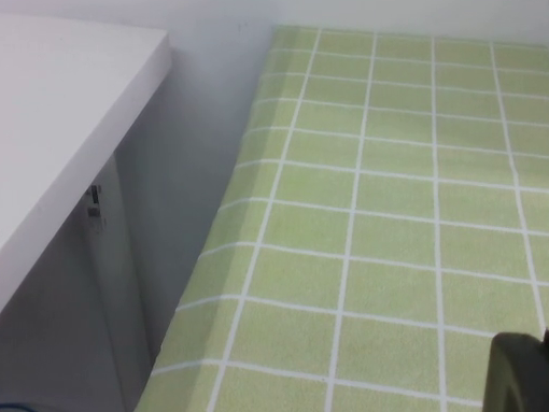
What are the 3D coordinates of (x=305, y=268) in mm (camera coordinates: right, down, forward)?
(15, 31, 328)

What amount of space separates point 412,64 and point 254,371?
0.316 metres

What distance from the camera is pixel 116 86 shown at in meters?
0.511

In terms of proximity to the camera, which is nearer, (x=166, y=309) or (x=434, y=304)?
(x=434, y=304)

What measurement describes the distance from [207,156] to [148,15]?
150mm

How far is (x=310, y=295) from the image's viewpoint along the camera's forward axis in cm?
31.3

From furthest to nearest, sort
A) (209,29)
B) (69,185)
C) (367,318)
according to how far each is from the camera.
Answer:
(209,29) → (69,185) → (367,318)

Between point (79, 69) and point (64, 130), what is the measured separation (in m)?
0.089

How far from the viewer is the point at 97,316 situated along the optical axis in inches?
29.42

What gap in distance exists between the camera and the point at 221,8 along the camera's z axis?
57.0 cm

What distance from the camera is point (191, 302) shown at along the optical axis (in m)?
0.316

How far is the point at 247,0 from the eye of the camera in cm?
56.1

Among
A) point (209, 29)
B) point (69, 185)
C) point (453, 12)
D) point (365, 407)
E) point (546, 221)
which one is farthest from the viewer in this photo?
point (209, 29)

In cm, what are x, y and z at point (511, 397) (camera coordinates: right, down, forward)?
(3.6, 2.9, 9.9)

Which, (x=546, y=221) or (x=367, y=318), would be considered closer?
(x=367, y=318)

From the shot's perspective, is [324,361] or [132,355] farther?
[132,355]

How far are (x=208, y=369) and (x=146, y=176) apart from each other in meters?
0.448

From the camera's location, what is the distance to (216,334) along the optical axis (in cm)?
29.3

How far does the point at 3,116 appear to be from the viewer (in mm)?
468

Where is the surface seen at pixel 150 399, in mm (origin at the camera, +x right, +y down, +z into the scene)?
(-52, 81, 274)

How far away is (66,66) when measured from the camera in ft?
1.739

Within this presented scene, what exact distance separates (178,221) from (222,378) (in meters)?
0.468

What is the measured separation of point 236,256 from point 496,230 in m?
0.142
